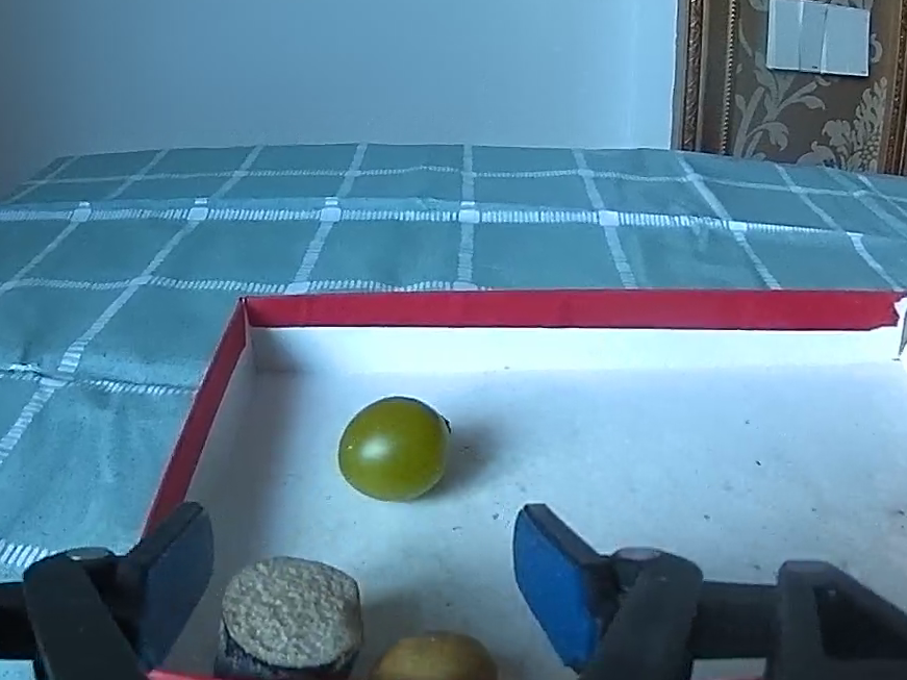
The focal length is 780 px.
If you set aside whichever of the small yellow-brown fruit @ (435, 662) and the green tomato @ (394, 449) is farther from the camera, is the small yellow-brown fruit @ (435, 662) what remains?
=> yes
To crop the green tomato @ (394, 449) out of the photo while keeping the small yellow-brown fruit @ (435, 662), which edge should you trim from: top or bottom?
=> top
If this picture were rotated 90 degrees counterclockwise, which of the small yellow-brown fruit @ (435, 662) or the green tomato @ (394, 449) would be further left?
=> the green tomato
